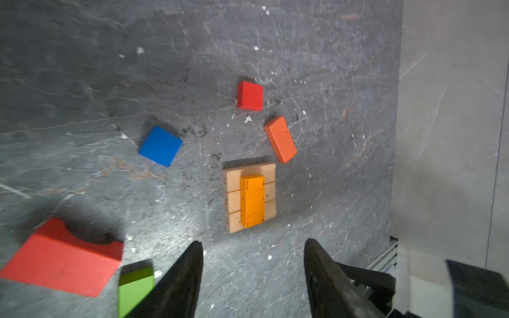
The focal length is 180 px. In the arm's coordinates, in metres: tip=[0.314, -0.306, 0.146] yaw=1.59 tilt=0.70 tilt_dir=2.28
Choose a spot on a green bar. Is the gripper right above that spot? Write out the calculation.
Green bar: pixel (136, 282)
Going straight down, the gripper lands at: (188, 194)
Error right in the picture ≈ -0.052 m
Error up in the picture ≈ -0.069 m
Picture right, in the arm's axes = (cos(yaw), sin(yaw)) = (cos(1.59), sin(1.59)) = (-0.019, 1.000)
Picture up, in the arm's axes = (-sin(yaw), cos(yaw)) = (-1.000, -0.019)
Move = error right · picture right + error up · picture up = -0.052 · (-0.019, 1.000) + (-0.069) · (-1.000, -0.019) = (0.070, -0.051) m
Goal = tip + move = (0.314, -0.306) + (0.070, -0.051) = (0.384, -0.357) m
Length of the move = √(0.070² + (-0.051)²) = 0.087 m
Lined up (within 0.02 m)? 0.087 ≥ 0.02, so no
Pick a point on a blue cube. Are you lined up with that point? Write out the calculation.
Blue cube: pixel (159, 147)
Going straight down, the gripper lands at: (188, 194)
Error right in the picture ≈ -0.030 m
Error up in the picture ≈ 0.051 m
Picture right, in the arm's axes = (cos(yaw), sin(yaw)) = (cos(1.59), sin(1.59)) = (-0.019, 1.000)
Picture up, in the arm's axes = (-sin(yaw), cos(yaw)) = (-1.000, -0.019)
Move = error right · picture right + error up · picture up = -0.030 · (-0.019, 1.000) + 0.051 · (-1.000, -0.019) = (-0.050, -0.031) m
Goal = tip + move = (0.314, -0.306) + (-0.050, -0.031) = (0.264, -0.337) m
Length of the move = √((-0.050)² + (-0.031)²) = 0.059 m
Lined up (within 0.02 m)? 0.059 ≥ 0.02, so no
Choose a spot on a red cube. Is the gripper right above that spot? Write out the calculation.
Red cube: pixel (250, 92)
Going straight down, the gripper lands at: (188, 194)
Error right in the picture ≈ 0.070 m
Error up in the picture ≈ 0.114 m
Picture right, in the arm's axes = (cos(yaw), sin(yaw)) = (cos(1.59), sin(1.59)) = (-0.019, 1.000)
Picture up, in the arm's axes = (-sin(yaw), cos(yaw)) = (-1.000, -0.019)
Move = error right · picture right + error up · picture up = 0.070 · (-0.019, 1.000) + 0.114 · (-1.000, -0.019) = (-0.115, 0.068) m
Goal = tip + move = (0.314, -0.306) + (-0.115, 0.068) = (0.199, -0.238) m
Length of the move = √((-0.115)² + 0.068²) = 0.134 m
Lined up (within 0.02 m)? 0.134 ≥ 0.02, so no
